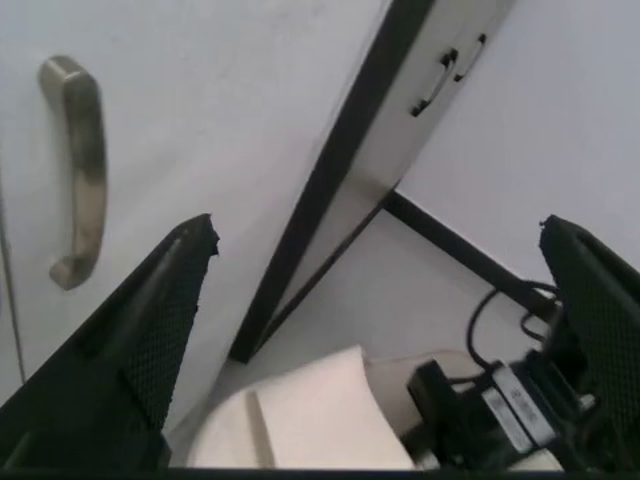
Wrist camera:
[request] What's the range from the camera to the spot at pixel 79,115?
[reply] 138 mm
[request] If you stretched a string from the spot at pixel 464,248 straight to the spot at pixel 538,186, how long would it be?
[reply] 253 mm
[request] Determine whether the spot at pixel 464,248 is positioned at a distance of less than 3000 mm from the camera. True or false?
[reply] True
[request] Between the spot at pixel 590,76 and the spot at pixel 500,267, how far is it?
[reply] 507 mm
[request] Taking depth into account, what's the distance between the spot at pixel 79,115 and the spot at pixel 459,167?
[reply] 1074 mm
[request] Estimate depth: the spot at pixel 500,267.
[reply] 1162 mm
